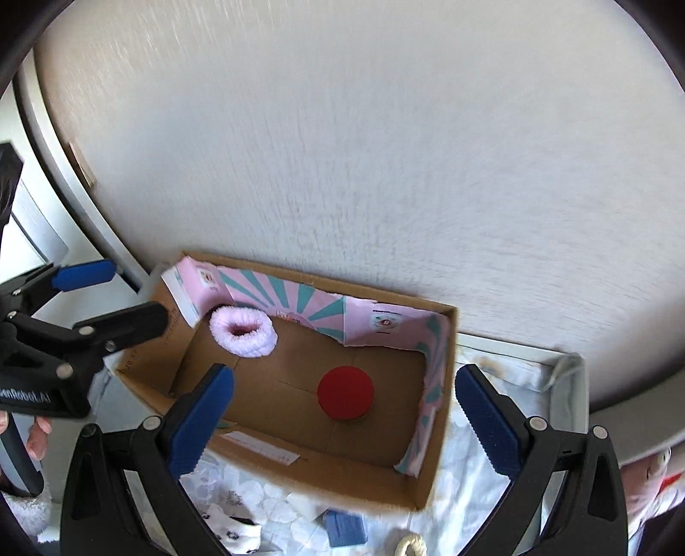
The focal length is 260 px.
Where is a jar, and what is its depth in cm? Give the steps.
Pixel: (345, 392)
Endpoints: (317, 396), (374, 390)
Size in pixels = √((374 − 317)² + (396 − 390)²) = 57 px
Physical size ≈ 4.9 cm
Distance = focal length × physical size / size in pixels = 260 × 4.9 / 57 = 22.4 cm
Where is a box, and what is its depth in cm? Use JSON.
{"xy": [325, 472], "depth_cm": 16.5}
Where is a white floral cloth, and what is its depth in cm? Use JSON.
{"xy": [277, 500], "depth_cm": 19.1}
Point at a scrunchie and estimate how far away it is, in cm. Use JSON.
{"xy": [242, 333], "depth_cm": 26.9}
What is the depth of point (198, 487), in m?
0.194
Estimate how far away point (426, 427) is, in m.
0.176
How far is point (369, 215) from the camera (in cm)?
16.9
